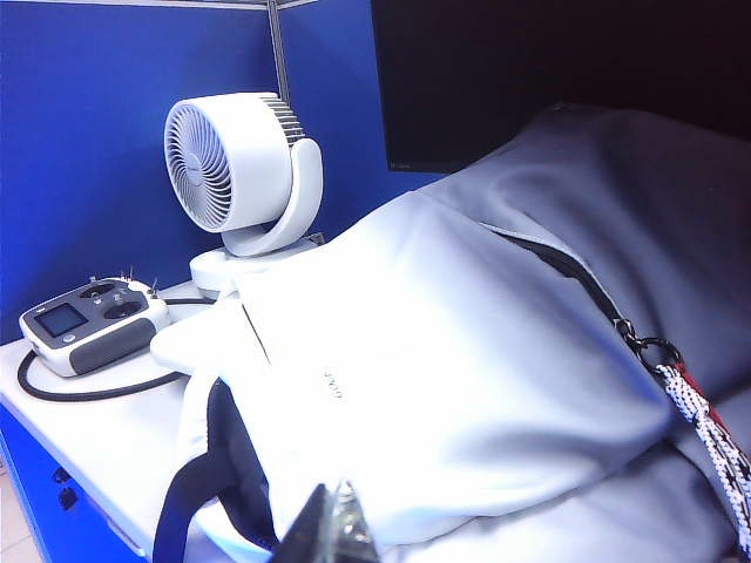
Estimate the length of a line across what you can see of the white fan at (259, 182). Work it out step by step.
Physical size ≈ 23.2 cm
Edges: (180, 201), (321, 169)
Apparent size = √((321 − 180)² + (201 − 169)²) = 145 px
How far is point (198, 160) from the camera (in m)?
0.783
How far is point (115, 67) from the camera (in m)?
0.785
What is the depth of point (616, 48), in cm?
48.2
